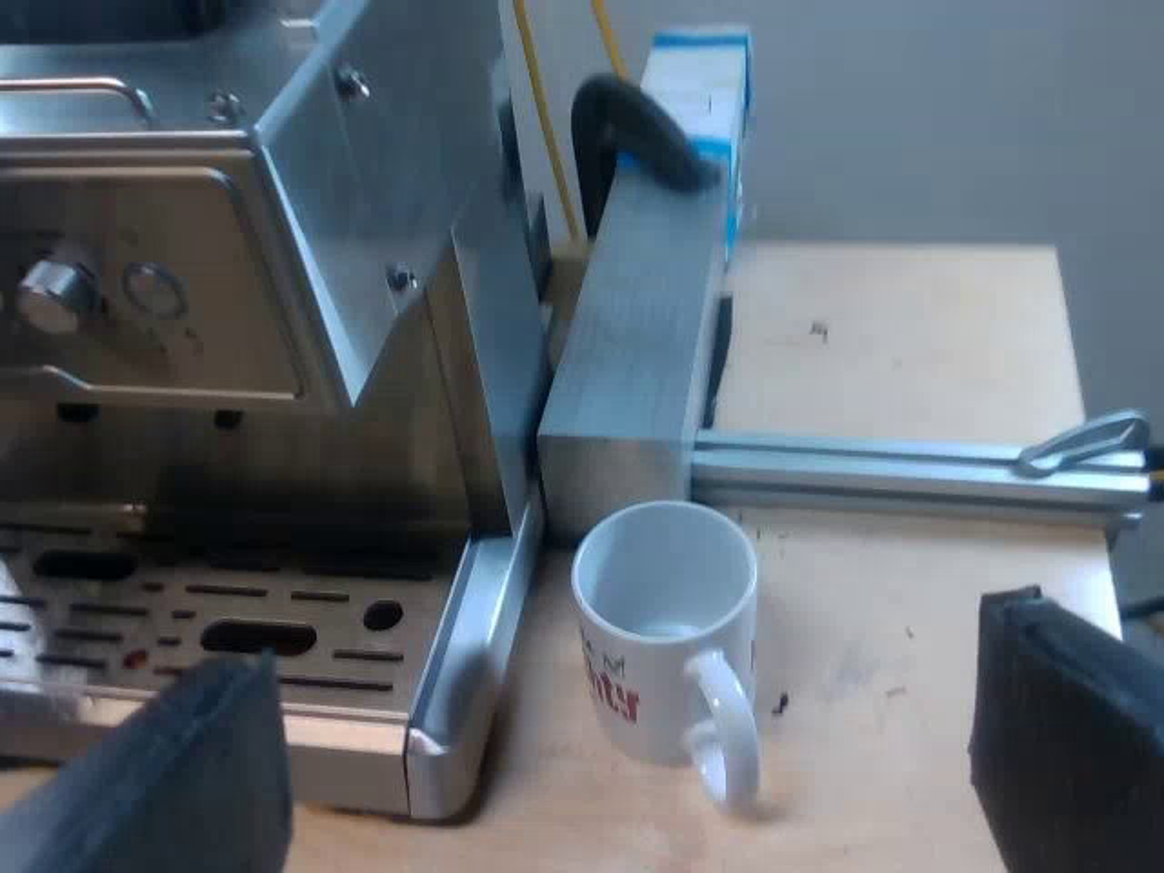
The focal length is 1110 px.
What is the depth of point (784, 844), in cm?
48.8
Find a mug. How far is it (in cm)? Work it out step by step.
Location: (664, 573)
Opposite edges: (662, 502), (667, 762)
Span in the image = √((667 - 662)² + (762 - 502)²) = 260 px
Physical span ≈ 12.0 cm
Distance = focal length · physical span / span in the image = 1110 · 12.0 / 260 = 51.2 cm
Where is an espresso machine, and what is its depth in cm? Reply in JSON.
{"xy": [277, 373], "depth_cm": 36.0}
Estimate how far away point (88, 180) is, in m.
0.317
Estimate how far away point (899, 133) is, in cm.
121.0
